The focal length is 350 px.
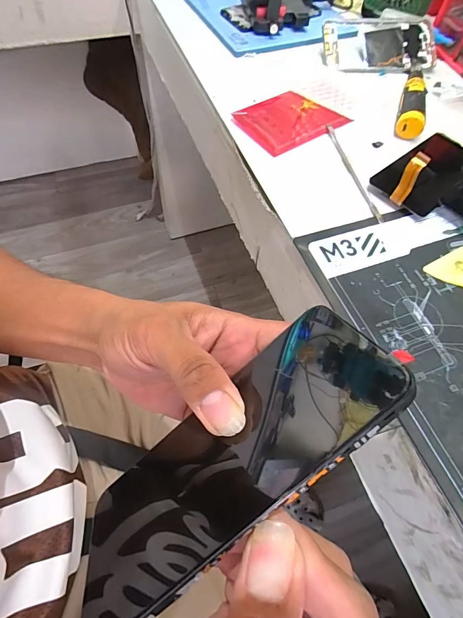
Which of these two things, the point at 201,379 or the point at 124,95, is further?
the point at 124,95

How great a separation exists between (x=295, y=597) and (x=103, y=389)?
375 mm

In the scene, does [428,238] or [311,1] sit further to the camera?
[311,1]

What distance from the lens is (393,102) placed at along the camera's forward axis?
0.45m

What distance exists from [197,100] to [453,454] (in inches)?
20.43

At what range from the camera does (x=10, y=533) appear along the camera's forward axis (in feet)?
0.82

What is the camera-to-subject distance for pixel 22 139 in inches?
47.79

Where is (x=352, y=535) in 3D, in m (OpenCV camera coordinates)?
(0.307, 0.573, 0.882)

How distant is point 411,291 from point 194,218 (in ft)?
3.60

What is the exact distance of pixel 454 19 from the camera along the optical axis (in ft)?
1.70

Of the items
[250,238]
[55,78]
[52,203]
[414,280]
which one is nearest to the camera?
[414,280]

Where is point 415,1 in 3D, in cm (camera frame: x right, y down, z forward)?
(27.7, -46.1, 52.4)

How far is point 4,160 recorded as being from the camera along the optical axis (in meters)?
1.25

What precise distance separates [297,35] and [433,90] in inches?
8.53

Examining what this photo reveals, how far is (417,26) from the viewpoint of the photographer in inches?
20.00

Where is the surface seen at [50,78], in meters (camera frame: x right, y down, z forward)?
(-0.580, -0.736, 1.113)

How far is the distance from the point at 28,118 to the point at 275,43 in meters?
1.07

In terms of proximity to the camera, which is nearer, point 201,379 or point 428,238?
point 201,379

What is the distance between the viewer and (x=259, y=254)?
44.0 centimetres

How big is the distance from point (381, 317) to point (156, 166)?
39.39 inches

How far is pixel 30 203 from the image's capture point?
1366 mm

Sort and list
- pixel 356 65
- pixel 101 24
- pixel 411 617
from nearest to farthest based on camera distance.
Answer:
pixel 356 65
pixel 101 24
pixel 411 617

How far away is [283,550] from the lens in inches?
4.62
